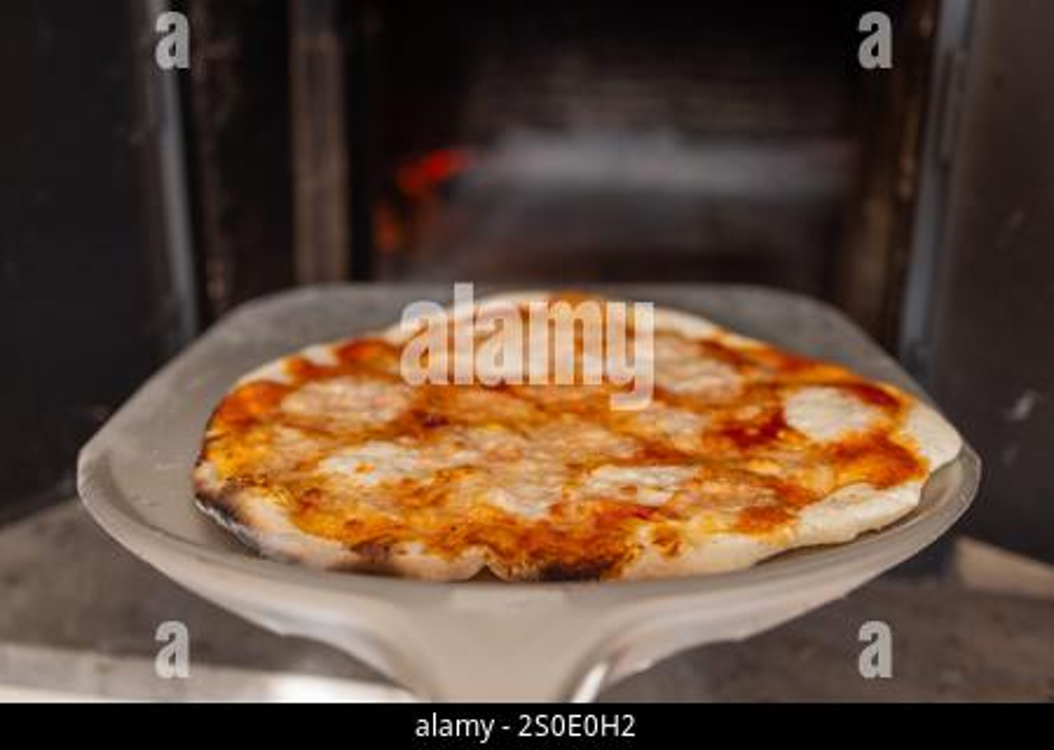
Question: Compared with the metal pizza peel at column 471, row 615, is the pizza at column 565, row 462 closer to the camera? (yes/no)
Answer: no

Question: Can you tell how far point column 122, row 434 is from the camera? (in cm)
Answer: 80.1 cm from the camera.

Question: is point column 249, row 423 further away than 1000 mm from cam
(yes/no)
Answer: no

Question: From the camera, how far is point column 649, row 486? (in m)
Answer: Approximately 0.750 m.

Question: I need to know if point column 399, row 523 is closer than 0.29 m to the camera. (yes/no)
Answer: no

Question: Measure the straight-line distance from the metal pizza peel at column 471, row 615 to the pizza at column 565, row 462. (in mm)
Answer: About 133 mm, straight-line.

